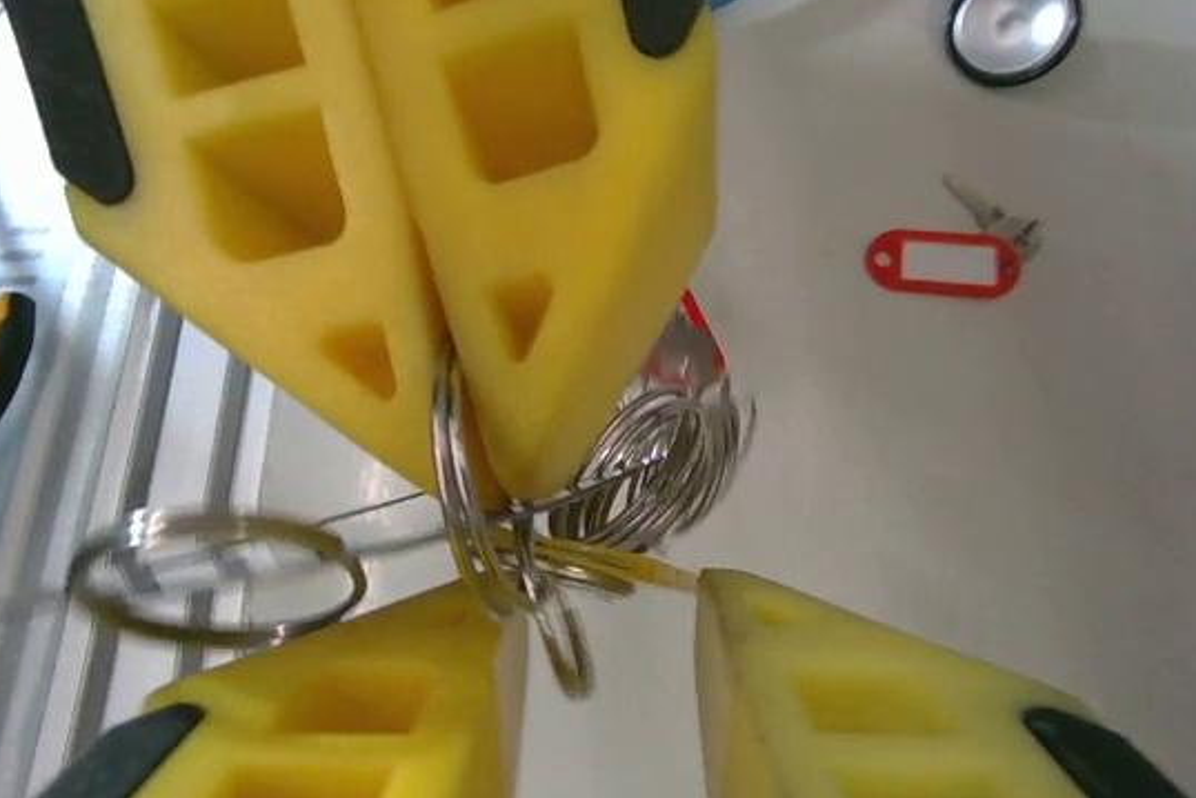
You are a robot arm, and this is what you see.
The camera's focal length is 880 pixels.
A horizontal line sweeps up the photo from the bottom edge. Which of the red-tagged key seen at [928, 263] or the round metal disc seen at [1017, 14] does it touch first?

the red-tagged key

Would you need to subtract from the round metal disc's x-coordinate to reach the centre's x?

yes

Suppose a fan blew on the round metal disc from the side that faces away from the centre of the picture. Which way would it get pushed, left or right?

left

